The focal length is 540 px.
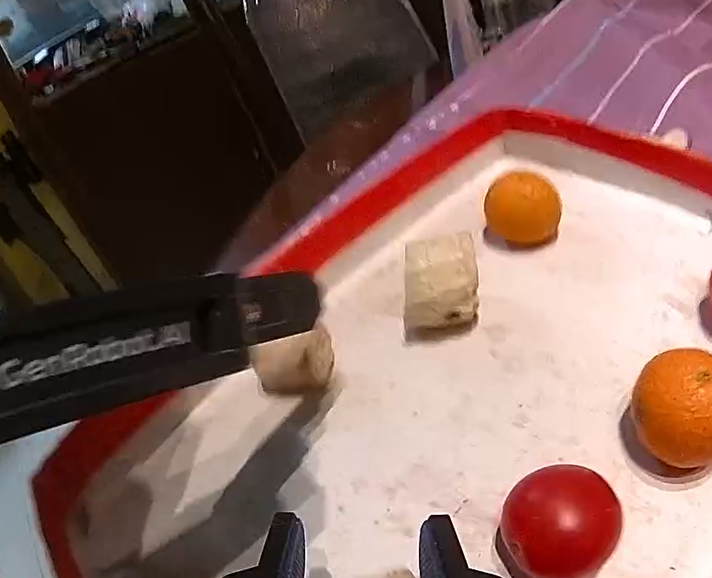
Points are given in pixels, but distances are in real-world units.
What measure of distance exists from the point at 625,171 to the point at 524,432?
15.9 centimetres

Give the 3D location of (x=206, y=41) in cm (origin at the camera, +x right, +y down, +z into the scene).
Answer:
(-17.7, -31.0, 58.6)

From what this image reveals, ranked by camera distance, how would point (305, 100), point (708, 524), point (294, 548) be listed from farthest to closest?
point (305, 100) → point (708, 524) → point (294, 548)

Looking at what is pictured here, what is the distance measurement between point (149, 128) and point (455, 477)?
1.030m

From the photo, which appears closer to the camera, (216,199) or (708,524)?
(708,524)

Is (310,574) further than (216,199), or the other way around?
(216,199)

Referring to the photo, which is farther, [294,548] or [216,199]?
[216,199]

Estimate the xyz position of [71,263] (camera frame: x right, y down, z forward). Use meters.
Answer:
(-0.627, -0.081, 1.067)

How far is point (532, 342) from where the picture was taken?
0.620ft

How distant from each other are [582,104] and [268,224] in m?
0.234

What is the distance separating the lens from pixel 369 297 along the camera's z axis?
23.4 centimetres

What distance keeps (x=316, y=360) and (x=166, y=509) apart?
80mm

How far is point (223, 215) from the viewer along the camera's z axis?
1.176 meters

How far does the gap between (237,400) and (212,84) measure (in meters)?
0.958

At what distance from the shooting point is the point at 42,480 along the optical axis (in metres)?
0.171

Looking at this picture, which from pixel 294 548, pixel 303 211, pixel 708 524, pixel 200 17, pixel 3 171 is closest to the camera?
pixel 294 548

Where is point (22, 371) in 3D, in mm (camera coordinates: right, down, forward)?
(-49, 10, 67)

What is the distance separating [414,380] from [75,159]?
102.0 centimetres

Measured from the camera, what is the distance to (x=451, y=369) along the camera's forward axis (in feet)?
0.624

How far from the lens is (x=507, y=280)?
21.8 centimetres

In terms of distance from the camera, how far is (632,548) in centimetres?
12.2

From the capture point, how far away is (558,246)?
0.741 ft

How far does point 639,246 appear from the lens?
0.699 ft
